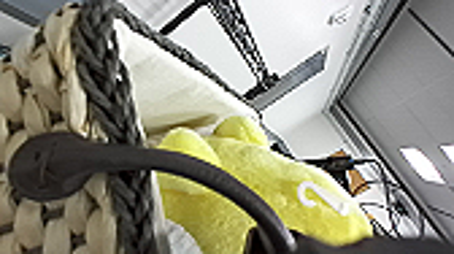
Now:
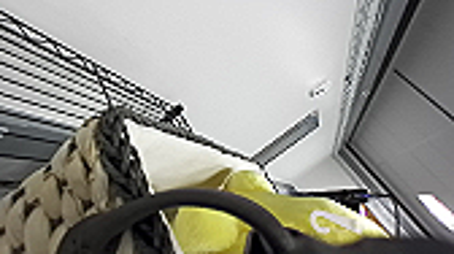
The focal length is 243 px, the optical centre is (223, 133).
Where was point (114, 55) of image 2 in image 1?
out of view
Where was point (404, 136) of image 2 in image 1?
[401, 87]
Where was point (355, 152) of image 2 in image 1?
[345, 109]
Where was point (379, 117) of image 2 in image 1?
[379, 68]
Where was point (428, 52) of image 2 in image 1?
out of view
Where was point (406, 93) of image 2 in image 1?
[416, 36]
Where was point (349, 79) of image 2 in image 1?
[369, 9]
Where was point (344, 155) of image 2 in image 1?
[334, 111]
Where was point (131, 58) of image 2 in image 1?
out of view
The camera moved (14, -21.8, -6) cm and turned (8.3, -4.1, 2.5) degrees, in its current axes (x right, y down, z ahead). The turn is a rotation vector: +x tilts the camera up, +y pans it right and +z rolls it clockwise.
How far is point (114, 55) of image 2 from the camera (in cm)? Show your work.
In image 1: out of view, so can't triangulate
Depth by eye ≈ 60.6 cm
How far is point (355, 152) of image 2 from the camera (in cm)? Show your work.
In image 1: (345, 109)
Lens distortion: small
Corrected for the turn = (345, 109) rotated by (-8.3, 4.1, -2.5) degrees = (366, 138)
Shift in y = 138 - 152 = -14 px
Pixels from centre = 138 - 133 = 5 px
Depth = (focal length * move down - pixels from centre * move ahead) / shift = (243 * (-21.8) - 5 * (-6)) / (-14) = (-5297.4 - (-30)) / (-14) = -5267.4 / (-14) = 376.2 cm
